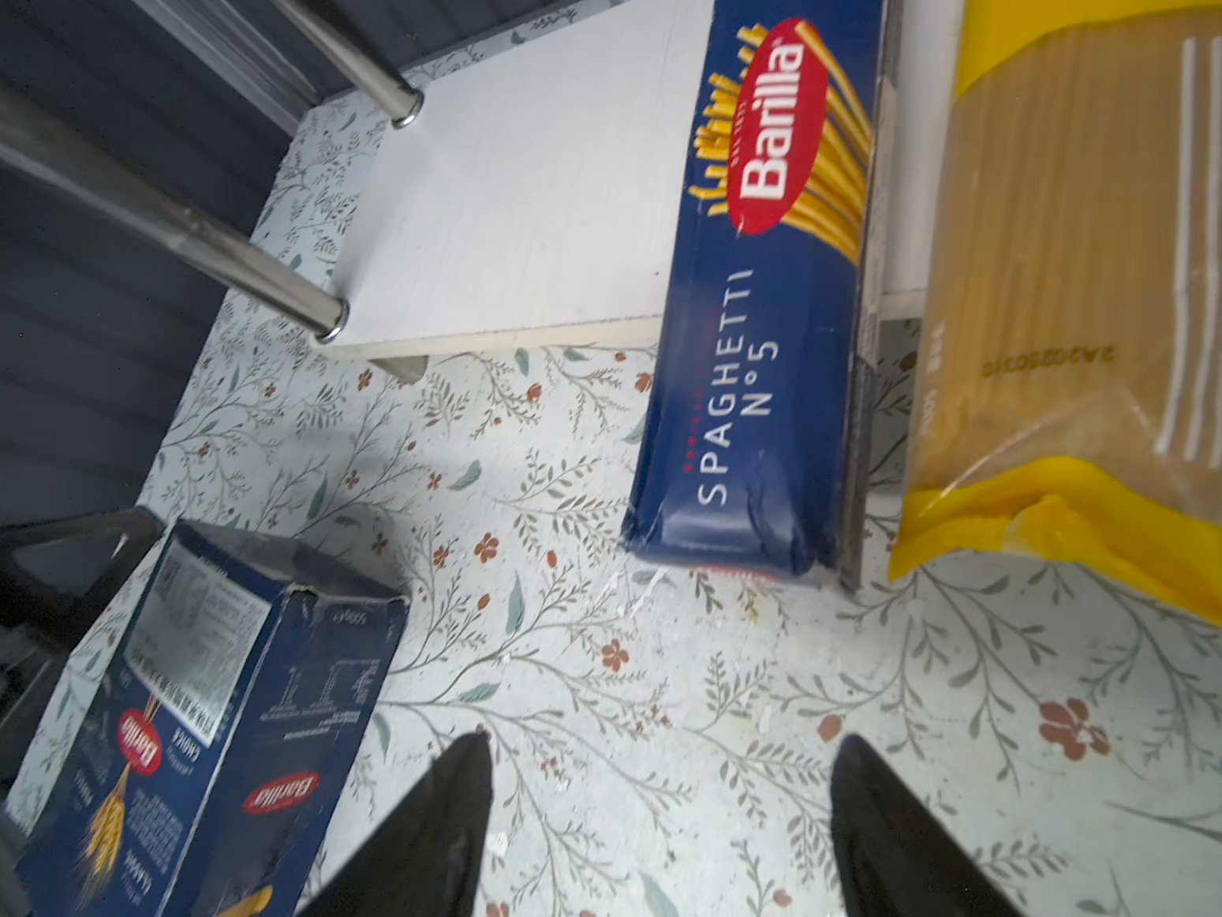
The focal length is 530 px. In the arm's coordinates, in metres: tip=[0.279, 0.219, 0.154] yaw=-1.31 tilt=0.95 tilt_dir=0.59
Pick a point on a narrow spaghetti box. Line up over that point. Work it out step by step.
Narrow spaghetti box: pixel (757, 328)
Where the gripper would land: (804, 732)
Gap right in the image ≈ 0.018 m, after correcting for the viewing angle (in raw pixels, the point is left of the landing spot)
Gap up in the image ≈ 0.104 m
Image right, in the arm's axes = (cos(yaw), sin(yaw)) = (cos(-1.31), sin(-1.31)) = (0.258, -0.966)
Image up, in the arm's axes = (-sin(yaw), cos(yaw)) = (0.966, 0.258)
Move = gap right × image right + gap up × image up = 0.018 × (0.258, -0.966) + 0.104 × (0.966, 0.258) = (0.105, 0.009) m
Target = tip + move = (0.279, 0.219) + (0.105, 0.009) = (0.384, 0.228) m
Length of the move = √(0.105² + 0.009²) = 0.105 m
Lined up before moving (within 0.02 m)? 0.105 ≥ 0.02, so no
